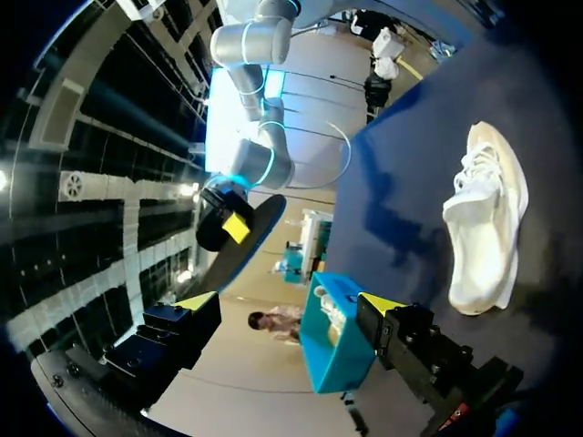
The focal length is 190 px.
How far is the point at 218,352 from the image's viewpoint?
6.074 feet

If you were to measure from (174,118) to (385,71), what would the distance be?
548.1cm

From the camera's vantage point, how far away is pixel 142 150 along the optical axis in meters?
3.573

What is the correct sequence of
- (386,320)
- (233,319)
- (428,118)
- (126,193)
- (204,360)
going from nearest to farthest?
(386,320)
(428,118)
(204,360)
(233,319)
(126,193)

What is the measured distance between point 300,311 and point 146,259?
4890mm

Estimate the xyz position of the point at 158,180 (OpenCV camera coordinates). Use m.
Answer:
(-3.746, -1.213, 4.483)

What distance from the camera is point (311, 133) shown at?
2.075 meters

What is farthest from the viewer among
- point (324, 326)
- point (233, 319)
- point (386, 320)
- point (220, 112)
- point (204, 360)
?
point (233, 319)

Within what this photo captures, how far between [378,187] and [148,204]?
5.550 metres

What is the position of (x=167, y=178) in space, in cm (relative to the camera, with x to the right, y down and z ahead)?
(-367.7, -133.4, 485.8)

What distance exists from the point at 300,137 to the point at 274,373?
2795 mm

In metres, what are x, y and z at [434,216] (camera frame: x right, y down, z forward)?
(0.314, -0.015, 0.332)

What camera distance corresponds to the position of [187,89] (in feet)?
13.950

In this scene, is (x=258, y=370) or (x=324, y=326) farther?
(x=258, y=370)

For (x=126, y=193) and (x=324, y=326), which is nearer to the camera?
(x=324, y=326)

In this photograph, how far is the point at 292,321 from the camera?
180.9 centimetres

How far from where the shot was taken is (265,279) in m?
2.643

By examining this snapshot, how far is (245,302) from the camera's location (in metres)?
2.739

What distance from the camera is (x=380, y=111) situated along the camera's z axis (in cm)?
188.4

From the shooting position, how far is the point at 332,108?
2016 millimetres

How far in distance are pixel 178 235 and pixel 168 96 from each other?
4.510 m

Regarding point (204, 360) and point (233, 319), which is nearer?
point (204, 360)

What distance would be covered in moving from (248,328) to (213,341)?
539 mm
